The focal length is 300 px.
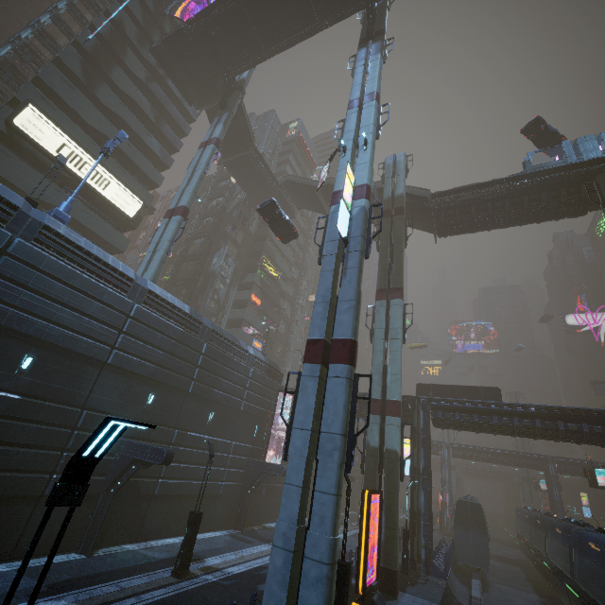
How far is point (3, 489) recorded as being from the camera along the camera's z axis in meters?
12.1

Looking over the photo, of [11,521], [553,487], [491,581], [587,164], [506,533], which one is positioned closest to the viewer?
[11,521]

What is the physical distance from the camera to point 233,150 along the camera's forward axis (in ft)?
127

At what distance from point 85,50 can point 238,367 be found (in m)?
31.7

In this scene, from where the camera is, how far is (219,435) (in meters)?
23.1

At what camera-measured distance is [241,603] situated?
12.5 meters

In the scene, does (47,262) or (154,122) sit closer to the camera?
(47,262)

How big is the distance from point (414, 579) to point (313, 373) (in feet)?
59.8

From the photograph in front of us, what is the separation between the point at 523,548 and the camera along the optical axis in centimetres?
3759

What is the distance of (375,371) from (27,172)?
30.1 m

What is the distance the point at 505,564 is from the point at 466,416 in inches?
1017

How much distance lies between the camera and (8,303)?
12656 millimetres

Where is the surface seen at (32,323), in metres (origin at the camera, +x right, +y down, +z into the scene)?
(-11.86, 0.93, 13.29)

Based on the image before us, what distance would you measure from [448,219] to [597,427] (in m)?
19.6

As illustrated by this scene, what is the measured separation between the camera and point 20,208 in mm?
13609

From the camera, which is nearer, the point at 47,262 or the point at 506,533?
the point at 47,262

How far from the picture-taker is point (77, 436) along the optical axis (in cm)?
1450

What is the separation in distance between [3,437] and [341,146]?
880 inches

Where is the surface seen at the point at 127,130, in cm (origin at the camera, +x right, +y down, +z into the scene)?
(-1806, -1767, 3116)

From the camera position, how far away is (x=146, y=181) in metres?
32.8

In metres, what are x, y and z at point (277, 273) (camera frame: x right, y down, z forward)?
(-4.10, -4.72, 49.50)

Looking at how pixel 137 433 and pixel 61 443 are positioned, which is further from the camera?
pixel 137 433

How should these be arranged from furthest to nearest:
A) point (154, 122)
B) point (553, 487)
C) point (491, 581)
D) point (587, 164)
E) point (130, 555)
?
point (553, 487)
point (154, 122)
point (491, 581)
point (587, 164)
point (130, 555)
